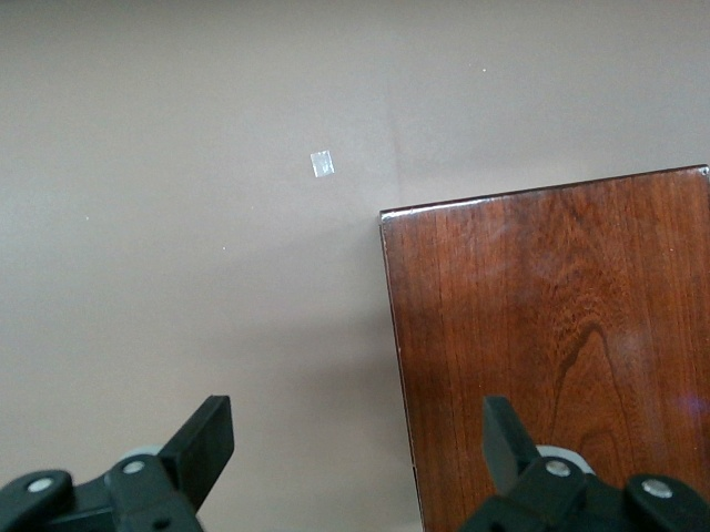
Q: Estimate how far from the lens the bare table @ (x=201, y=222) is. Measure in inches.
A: About 21.7 in.
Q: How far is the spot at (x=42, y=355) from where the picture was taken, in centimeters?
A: 57.5 cm from the camera.
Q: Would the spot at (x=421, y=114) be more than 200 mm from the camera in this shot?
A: Yes.
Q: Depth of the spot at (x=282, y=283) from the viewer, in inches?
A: The depth is 22.0 in.
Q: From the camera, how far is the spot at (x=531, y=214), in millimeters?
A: The spot at (x=531, y=214) sits about 335 mm away.
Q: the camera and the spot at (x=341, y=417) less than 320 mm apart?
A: No.
